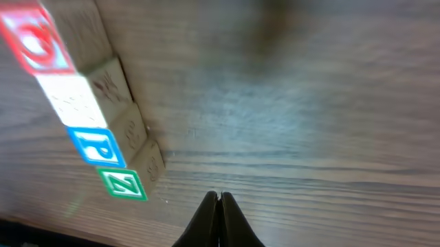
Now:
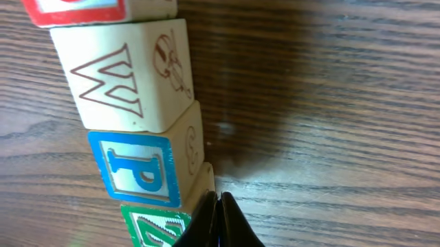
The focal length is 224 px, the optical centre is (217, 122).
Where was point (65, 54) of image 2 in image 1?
[47, 89]
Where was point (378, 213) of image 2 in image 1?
[256, 168]
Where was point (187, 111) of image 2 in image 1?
[125, 112]
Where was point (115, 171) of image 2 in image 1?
[85, 148]
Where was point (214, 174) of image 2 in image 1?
[158, 147]
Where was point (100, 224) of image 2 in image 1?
[90, 183]
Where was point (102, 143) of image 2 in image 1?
[76, 133]
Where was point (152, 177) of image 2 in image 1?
[106, 151]
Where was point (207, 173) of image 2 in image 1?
[151, 147]
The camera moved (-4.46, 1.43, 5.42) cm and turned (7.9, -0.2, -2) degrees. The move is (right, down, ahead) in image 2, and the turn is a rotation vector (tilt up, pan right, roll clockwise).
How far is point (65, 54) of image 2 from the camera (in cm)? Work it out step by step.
In image 1: (47, 89)
Lens distortion: small
Without the rotation = (47, 89) rotated by (-7.9, 0.2, 2) degrees = (51, 114)
Disparity in y = 114 - 54 = 60 px
Pixels from centre = 114 - 122 = -8 px
Depth = (focal length * move down - pixels from centre * move ahead) / disparity = (224 * 1.43 - (-8) * 5.42) / 60 = (320.32 - (-43.36)) / 60 = 363.68 / 60 = 6.1 cm
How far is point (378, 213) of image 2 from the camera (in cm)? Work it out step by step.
In image 1: (256, 168)
Lens distortion: small
Without the rotation = (256, 168) rotated by (-7.9, 0.2, 2) degrees = (256, 203)
Disparity in x = 256 - 378 = -122 px
Pixels from centre = 256 - 217 = 39 px
Depth = (focal length * move right - pixels from centre * move ahead) / disparity = (224 * (-4.46) - 39 * 5.42) / (-122) = (-999.04 - 211.38) / (-122) = -1210.42 / (-122) = 9.9 cm
